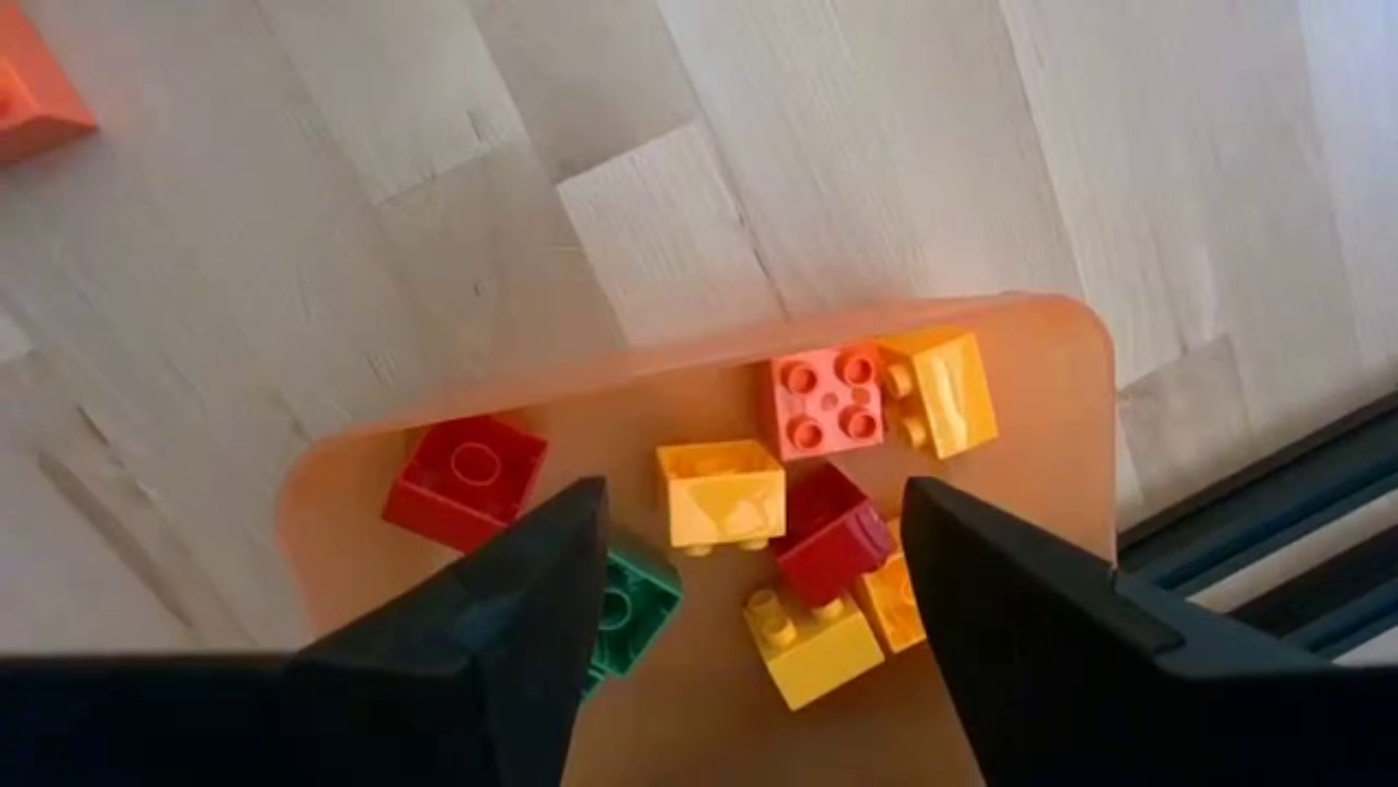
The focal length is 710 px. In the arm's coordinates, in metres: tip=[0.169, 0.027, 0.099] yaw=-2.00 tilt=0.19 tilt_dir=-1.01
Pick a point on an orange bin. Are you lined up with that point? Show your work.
Orange bin: pixel (1027, 359)
Spot straight below the gripper: (695, 385)
Gap right in the image ≈ 0.081 m
Gap up in the image ≈ 0.013 m
Image right, in the arm's axes = (cos(yaw), sin(yaw)) = (cos(-2.00), sin(-2.00)) = (-0.416, -0.909)
Image up, in the arm's axes = (-sin(yaw), cos(yaw)) = (0.909, -0.416)
Move = gap right × image right + gap up × image up = 0.081 × (-0.416, -0.909) + 0.013 × (0.909, -0.416) = (-0.022, -0.079) m
Target = tip + move = (0.169, 0.027) + (-0.022, -0.079) = (0.147, -0.052) m
Distance to move = √((-0.022)² + (-0.079)²) = 0.082 m
Lined up (within 0.02 m)? 0.082 ≥ 0.02, so no
